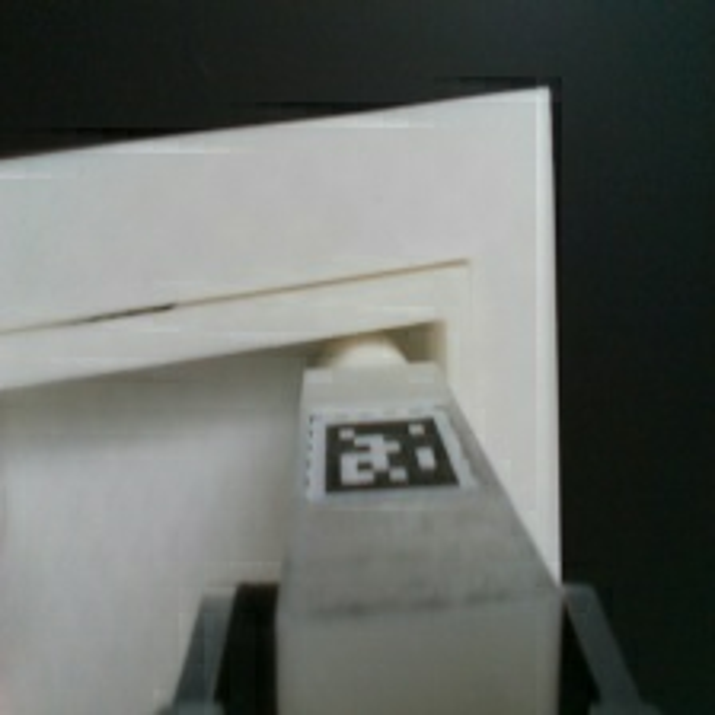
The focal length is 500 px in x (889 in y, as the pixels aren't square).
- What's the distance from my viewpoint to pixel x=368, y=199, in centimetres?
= 11.5
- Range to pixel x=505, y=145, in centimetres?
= 11.7
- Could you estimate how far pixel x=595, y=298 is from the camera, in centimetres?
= 15.1
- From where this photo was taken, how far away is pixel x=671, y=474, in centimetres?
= 15.9
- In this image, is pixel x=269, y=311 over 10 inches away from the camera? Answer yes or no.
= no
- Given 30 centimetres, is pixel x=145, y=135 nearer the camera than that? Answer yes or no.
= yes
